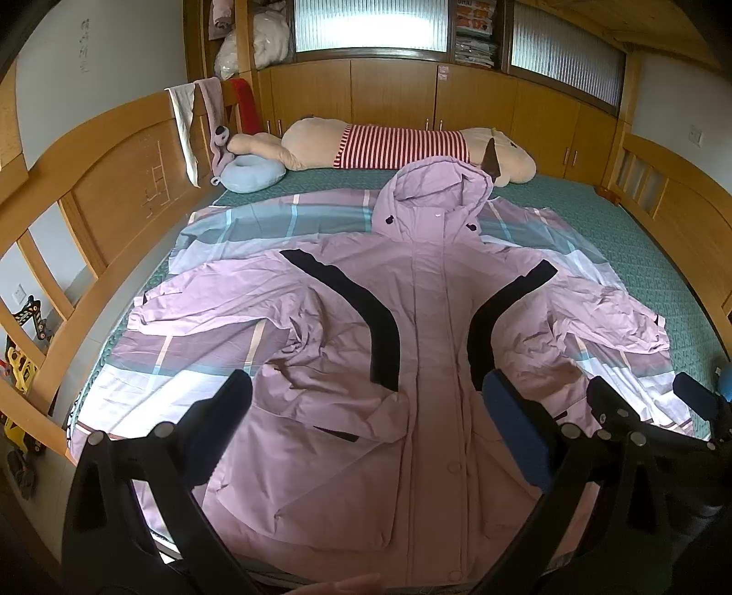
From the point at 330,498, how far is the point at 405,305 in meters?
0.33

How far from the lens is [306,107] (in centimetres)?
103.5

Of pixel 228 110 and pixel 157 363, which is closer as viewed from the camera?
pixel 157 363

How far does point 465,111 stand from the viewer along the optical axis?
1005 mm

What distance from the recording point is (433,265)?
0.57m

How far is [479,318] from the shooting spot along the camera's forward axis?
1.517ft

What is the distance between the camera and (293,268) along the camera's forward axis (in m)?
0.55

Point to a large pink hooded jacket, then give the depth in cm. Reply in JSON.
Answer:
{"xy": [430, 357], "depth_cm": 40.7}

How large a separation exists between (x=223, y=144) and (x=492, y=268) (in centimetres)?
92.7

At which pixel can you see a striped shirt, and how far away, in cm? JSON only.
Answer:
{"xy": [403, 149], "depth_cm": 95.7}

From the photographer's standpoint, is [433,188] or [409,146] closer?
[433,188]

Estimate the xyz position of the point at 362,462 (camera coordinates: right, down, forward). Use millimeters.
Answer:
(-3, 195, 278)

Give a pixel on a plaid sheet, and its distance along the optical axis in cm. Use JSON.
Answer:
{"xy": [238, 224], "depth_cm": 70.1}

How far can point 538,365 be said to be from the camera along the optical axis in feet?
1.21

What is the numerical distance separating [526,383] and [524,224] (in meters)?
0.56

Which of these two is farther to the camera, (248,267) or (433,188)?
(433,188)

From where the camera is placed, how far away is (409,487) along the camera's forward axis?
26.3cm

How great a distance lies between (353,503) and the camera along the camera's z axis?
245 millimetres

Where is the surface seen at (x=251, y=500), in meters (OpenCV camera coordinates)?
(-0.129, 0.238, 0.237)

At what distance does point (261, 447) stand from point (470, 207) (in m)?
0.64
